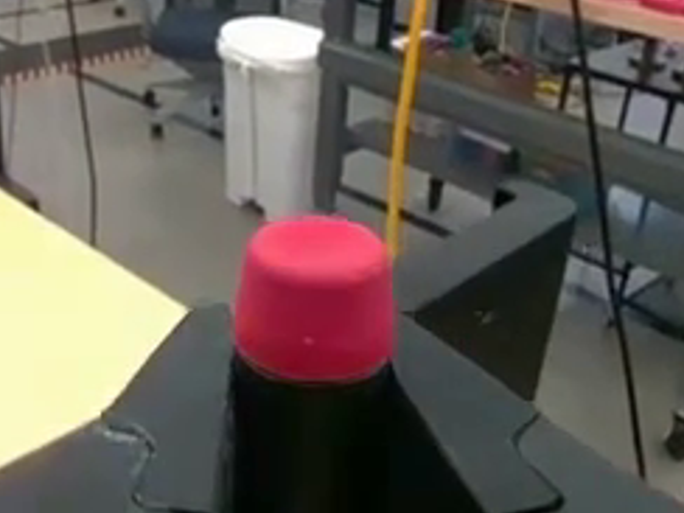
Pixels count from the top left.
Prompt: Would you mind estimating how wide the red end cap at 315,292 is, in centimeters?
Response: ~1.5 cm

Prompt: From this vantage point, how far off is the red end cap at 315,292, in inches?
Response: ~3.3 in

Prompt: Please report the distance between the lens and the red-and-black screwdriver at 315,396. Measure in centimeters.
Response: ~8.4 cm

